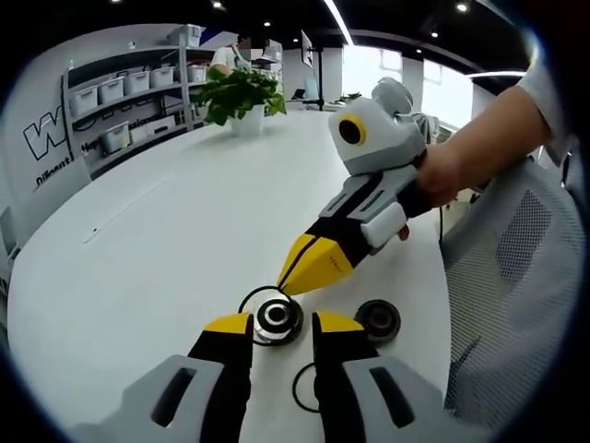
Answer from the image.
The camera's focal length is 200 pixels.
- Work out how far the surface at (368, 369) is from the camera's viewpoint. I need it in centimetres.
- 5.2 centimetres or so.
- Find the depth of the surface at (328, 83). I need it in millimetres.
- Roughly 4157 millimetres.
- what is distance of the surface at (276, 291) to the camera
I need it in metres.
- Maybe 0.180 metres.
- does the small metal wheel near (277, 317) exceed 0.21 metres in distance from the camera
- no
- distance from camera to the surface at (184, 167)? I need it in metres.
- Its depth is about 0.464 metres.
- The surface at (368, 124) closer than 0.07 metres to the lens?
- no
